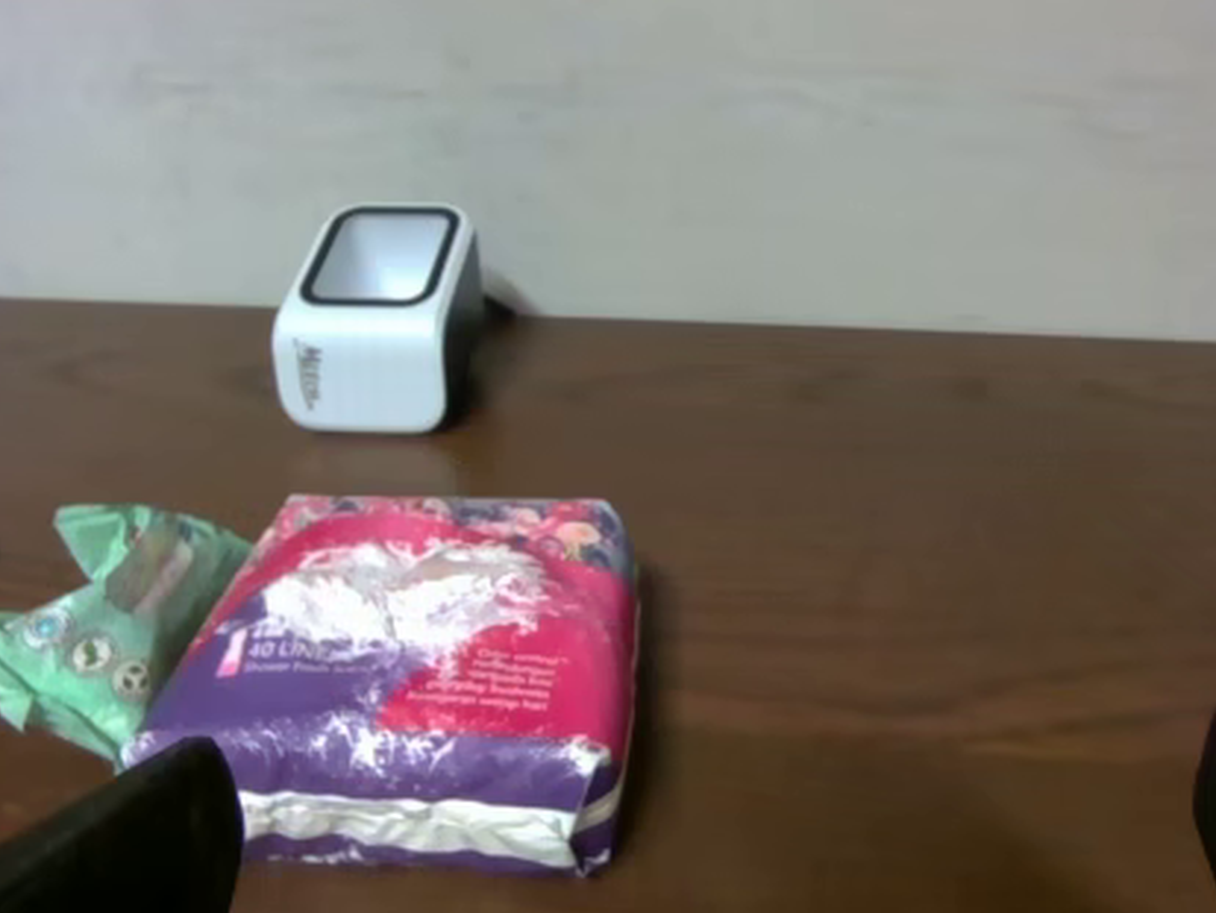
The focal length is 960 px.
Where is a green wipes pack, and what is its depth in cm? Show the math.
Pixel: (69, 661)
Opposite edges: (3, 715), (135, 506)
Apparent size = √((135 - 3)² + (715 - 506)²) = 247 px
True size ≈ 7.9 cm
Distance = focal length · true size / apparent size = 960 · 7.9 / 247 = 30.7 cm
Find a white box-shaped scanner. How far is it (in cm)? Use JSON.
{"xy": [383, 309], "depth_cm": 47.0}
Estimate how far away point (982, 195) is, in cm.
55.4
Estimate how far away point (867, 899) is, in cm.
26.6
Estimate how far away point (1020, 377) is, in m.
0.548
